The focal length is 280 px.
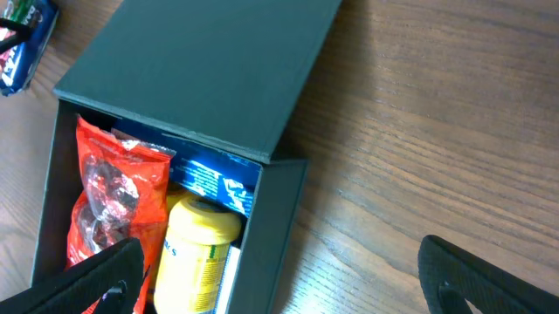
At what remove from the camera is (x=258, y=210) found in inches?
6.59

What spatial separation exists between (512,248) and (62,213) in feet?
1.16

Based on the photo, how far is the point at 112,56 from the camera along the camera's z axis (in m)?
0.23

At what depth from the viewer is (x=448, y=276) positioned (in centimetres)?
7.5

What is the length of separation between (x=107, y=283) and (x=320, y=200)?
17.0 centimetres

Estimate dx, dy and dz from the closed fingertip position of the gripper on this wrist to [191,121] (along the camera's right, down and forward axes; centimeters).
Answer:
(-5.3, -5.6, 8.3)

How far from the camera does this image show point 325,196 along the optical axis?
22.5 centimetres

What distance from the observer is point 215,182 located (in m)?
0.22

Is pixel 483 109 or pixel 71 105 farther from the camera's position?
pixel 71 105

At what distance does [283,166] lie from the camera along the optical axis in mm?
184

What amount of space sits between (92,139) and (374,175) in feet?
0.74

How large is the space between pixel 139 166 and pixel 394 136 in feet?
0.61

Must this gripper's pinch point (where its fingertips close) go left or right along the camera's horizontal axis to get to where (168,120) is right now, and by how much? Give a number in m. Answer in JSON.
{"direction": "left", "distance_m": 0.070}

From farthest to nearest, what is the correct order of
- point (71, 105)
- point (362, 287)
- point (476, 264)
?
1. point (71, 105)
2. point (362, 287)
3. point (476, 264)

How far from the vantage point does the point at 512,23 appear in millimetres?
176

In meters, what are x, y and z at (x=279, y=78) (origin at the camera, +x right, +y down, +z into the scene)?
(0.002, -0.047, 0.174)

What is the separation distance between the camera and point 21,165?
39.2 cm

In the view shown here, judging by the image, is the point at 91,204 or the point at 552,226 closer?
the point at 552,226

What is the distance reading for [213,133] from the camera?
169 millimetres

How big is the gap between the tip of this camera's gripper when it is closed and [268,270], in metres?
0.13

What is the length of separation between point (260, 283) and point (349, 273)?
0.07 meters

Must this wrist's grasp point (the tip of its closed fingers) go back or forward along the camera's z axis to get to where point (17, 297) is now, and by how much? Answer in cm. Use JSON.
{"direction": "back", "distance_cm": 3.4}

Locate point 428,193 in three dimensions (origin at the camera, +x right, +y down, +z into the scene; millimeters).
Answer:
(106, 26, 196)

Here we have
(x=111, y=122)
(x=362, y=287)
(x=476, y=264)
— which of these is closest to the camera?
(x=476, y=264)

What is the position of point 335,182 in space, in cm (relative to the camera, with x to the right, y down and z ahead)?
(4.6, 2.1, 22.1)

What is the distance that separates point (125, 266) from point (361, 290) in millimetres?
184

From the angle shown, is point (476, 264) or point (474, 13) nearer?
point (476, 264)
